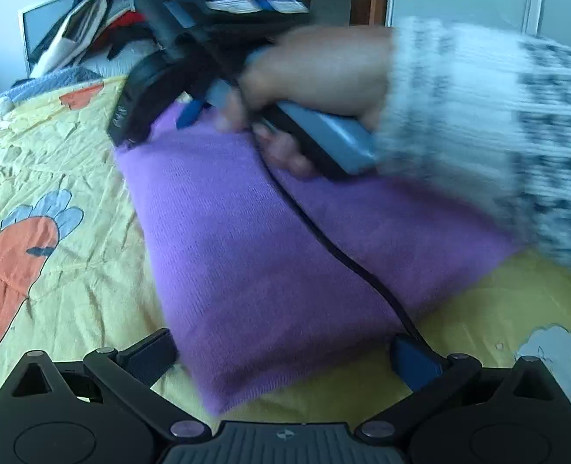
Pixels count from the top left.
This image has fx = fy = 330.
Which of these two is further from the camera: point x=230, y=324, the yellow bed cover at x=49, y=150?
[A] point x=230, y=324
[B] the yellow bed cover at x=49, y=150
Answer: [B]
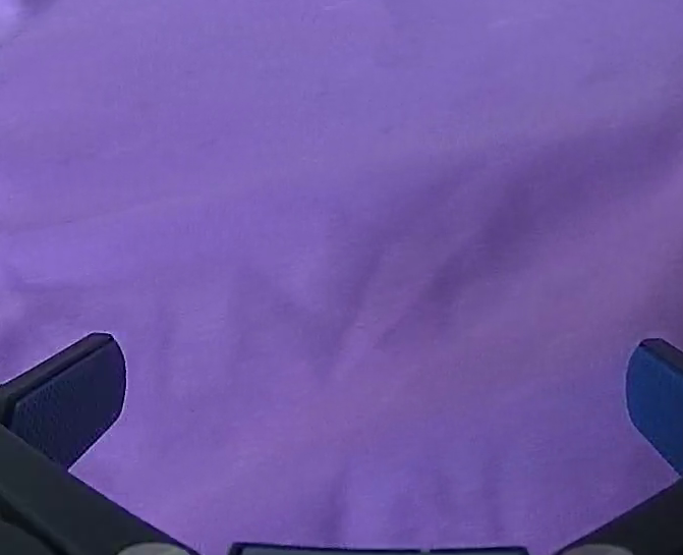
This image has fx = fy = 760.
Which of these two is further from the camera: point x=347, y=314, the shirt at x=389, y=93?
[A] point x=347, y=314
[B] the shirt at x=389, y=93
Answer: [B]
